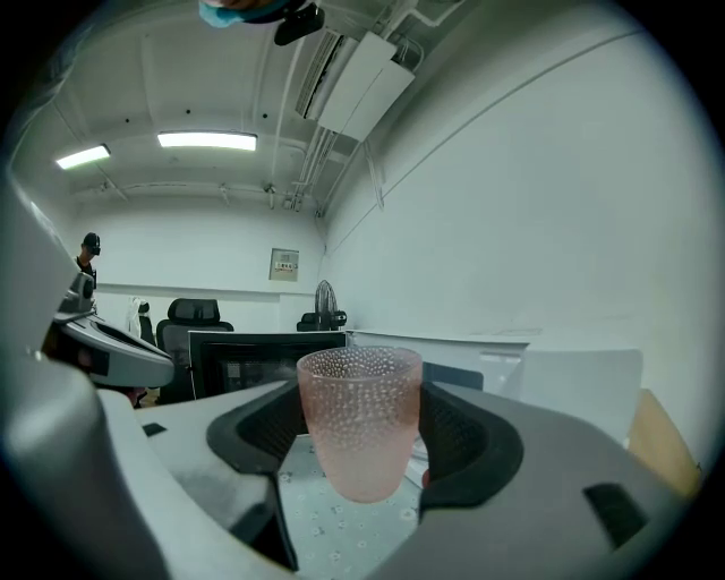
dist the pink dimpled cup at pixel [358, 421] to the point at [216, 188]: 3.5 m
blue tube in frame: no
